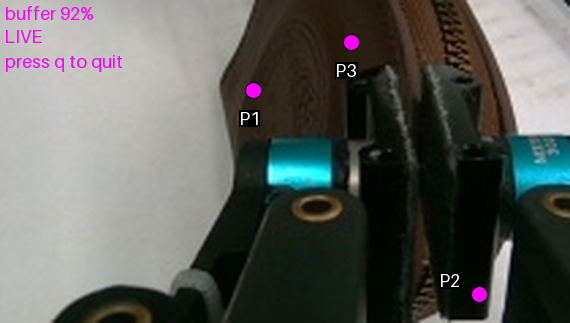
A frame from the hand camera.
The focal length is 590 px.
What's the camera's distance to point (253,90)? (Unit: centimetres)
17.4 cm
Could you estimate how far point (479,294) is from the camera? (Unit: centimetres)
8.8 cm
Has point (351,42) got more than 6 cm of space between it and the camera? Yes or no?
yes
